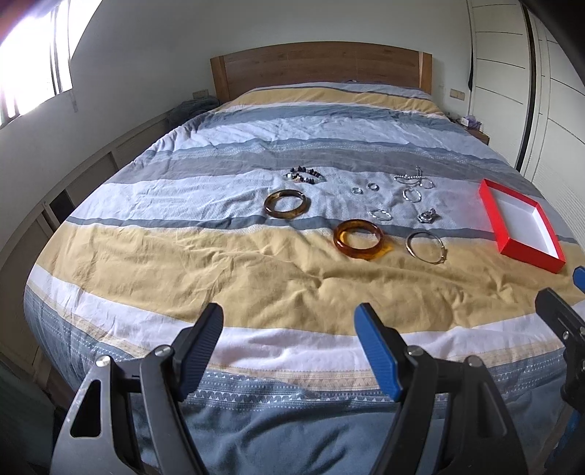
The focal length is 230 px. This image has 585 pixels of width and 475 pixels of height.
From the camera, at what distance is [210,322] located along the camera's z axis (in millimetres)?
92

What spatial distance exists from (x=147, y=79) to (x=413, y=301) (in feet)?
7.058

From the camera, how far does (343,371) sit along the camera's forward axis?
184mm

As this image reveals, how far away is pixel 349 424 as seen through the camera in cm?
13.4

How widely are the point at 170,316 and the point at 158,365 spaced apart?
22.3cm

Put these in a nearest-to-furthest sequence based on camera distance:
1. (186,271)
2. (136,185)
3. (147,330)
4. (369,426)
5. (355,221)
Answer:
(369,426) < (147,330) < (186,271) < (355,221) < (136,185)

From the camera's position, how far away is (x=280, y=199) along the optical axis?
1.339 ft

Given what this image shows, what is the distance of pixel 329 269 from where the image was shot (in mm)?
277

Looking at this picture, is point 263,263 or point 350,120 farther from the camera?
point 350,120

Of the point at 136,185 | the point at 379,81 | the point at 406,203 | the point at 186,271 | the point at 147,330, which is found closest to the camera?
the point at 147,330

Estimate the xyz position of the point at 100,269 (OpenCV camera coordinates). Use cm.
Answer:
(-36.2, 4.5, 31.6)

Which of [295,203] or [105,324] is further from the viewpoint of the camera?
[295,203]

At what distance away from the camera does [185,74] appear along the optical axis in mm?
1452

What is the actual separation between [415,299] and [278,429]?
0.204 meters

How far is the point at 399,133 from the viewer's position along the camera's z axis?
69.6 cm

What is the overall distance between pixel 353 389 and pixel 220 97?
2.148 metres

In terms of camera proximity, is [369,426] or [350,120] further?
[350,120]

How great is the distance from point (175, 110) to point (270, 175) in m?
1.762

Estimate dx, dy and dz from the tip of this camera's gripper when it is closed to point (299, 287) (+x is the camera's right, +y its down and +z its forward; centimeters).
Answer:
(1.3, 1.5, 13.6)

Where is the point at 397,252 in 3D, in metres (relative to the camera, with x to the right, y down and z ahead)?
(0.151, 0.009, 0.290)

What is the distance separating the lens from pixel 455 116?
140.8 cm

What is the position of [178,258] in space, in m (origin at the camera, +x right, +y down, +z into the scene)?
(-0.174, 0.019, 0.321)

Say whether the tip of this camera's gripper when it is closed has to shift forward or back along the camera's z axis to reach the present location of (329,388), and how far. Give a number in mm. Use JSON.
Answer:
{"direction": "forward", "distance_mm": 43}

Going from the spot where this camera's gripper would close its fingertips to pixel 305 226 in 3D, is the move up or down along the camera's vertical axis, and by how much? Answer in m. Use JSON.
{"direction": "up", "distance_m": 0.065}

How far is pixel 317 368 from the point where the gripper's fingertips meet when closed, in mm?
105

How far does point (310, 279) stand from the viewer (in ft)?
0.893

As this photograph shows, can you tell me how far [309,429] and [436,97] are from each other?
2.302m
